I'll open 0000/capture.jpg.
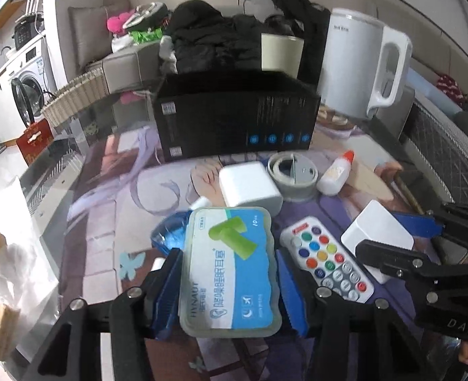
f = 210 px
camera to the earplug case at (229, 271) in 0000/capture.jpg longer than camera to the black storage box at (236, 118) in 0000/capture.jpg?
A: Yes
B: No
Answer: B
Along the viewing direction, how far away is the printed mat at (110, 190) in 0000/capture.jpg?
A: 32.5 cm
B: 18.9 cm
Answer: B
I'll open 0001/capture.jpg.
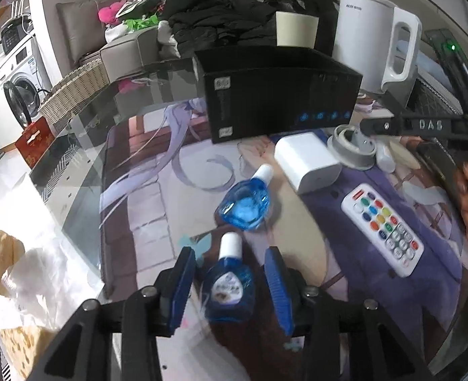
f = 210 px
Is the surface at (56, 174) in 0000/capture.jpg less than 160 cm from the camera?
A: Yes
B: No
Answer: A
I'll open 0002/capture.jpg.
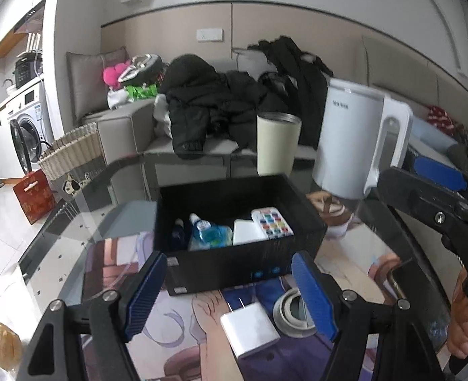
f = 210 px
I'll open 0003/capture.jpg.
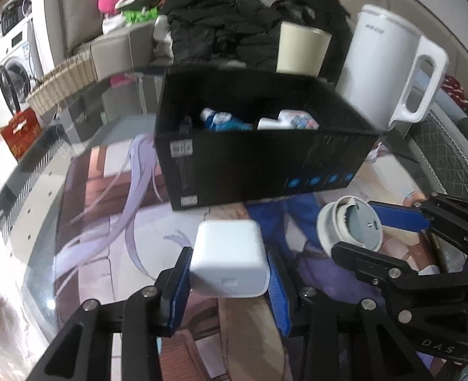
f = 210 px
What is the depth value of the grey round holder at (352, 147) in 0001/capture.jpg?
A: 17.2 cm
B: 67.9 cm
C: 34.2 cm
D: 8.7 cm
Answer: A
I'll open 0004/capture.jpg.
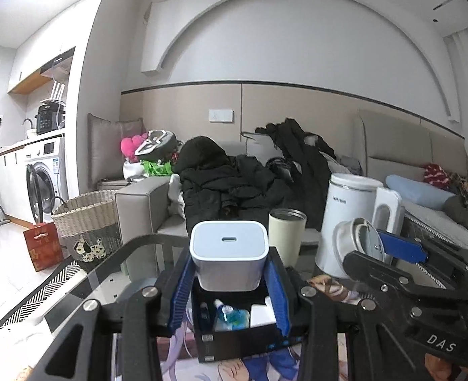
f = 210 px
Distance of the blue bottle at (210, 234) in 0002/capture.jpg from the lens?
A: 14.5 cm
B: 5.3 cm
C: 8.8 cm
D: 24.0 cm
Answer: D
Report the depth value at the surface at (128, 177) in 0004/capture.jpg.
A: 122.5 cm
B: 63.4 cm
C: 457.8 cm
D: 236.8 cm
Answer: A
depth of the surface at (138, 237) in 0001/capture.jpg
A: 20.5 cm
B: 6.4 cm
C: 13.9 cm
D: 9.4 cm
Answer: C
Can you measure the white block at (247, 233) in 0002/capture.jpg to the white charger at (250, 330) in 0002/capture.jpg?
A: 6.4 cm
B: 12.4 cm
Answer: B
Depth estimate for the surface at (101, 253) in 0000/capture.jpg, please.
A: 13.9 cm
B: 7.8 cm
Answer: A
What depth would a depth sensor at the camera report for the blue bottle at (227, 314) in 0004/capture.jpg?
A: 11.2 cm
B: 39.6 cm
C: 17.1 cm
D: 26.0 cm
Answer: D
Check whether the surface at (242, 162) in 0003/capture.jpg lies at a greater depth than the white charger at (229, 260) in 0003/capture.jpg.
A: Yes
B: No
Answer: A
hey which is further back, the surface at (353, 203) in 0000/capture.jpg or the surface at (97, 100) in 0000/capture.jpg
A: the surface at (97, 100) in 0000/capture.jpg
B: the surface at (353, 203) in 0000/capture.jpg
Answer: A
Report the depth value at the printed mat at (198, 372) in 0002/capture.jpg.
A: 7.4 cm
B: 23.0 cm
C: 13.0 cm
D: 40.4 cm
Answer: C
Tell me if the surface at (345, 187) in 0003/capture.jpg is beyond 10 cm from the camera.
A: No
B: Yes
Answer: B
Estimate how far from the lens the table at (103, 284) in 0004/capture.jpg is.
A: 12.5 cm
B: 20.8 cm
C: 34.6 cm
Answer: C
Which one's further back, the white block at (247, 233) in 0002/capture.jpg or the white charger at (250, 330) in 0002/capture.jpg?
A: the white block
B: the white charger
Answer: A
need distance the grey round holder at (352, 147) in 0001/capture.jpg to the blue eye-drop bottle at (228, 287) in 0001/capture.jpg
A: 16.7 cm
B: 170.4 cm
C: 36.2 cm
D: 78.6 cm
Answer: A
